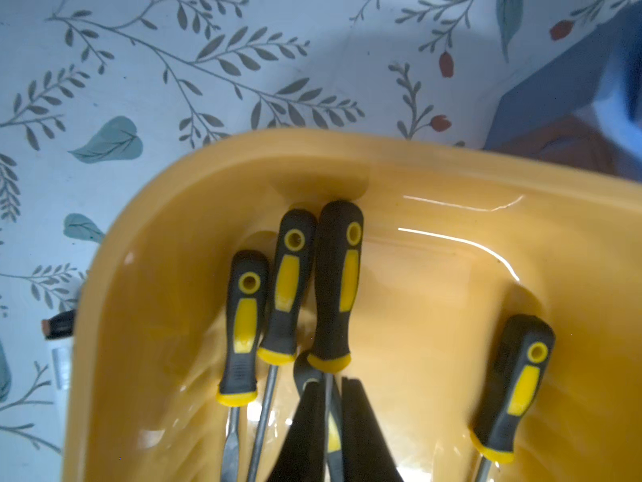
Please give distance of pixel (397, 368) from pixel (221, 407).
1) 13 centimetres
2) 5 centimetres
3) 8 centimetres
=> 3)
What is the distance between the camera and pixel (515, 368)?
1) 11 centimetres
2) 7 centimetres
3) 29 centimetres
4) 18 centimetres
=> 1)
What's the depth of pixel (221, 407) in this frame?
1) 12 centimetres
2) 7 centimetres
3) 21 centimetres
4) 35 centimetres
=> 1)
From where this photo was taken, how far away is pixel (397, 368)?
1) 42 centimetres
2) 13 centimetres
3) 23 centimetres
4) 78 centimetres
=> 2)
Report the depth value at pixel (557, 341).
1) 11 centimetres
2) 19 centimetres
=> 1)
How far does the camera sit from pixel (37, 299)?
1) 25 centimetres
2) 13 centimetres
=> 2)
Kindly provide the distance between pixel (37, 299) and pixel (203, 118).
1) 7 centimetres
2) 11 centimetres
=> 2)
